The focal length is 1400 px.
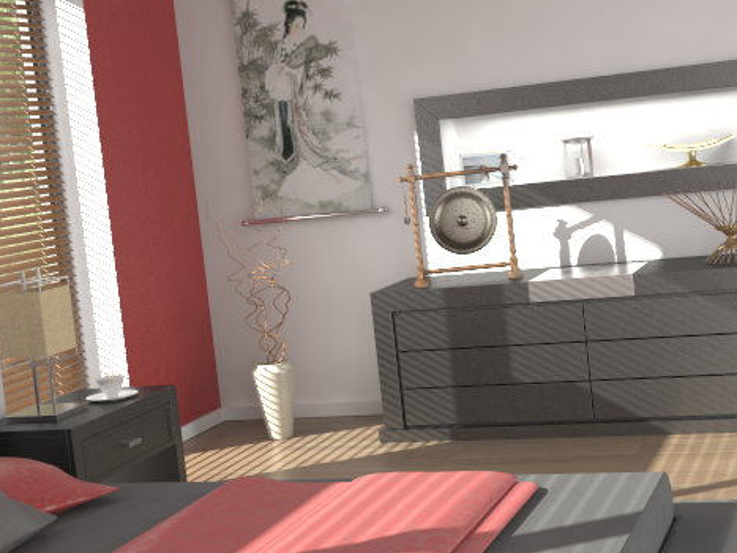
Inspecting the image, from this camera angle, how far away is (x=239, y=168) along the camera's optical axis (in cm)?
635

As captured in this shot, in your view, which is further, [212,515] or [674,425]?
[674,425]

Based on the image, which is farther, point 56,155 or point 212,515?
point 56,155

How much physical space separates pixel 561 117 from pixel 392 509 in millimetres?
3202

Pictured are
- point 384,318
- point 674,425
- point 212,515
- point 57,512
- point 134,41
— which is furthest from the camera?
point 134,41

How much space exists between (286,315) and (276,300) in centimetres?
8

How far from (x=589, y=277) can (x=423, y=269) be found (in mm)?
727

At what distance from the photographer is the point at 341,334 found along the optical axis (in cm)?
628

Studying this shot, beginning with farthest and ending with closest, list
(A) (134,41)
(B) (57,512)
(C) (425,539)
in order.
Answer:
1. (A) (134,41)
2. (B) (57,512)
3. (C) (425,539)

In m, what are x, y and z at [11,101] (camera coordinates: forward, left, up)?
(5.43, 1.39, 0.68)

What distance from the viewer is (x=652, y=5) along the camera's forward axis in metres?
5.64

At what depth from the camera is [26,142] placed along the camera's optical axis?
5593mm

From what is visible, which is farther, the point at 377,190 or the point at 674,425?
the point at 377,190

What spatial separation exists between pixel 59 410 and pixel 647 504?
2157mm

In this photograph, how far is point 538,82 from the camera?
19.2ft

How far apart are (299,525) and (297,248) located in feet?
10.5

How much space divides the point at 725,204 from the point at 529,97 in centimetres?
91

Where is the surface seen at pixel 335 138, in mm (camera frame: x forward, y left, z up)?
(6159, 147, 610)

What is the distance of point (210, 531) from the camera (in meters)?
3.28

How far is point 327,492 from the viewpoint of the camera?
3.55m

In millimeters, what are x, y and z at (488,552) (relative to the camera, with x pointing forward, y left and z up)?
(2990, -254, -583)

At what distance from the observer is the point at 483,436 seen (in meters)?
5.51

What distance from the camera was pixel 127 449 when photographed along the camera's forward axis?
184 inches
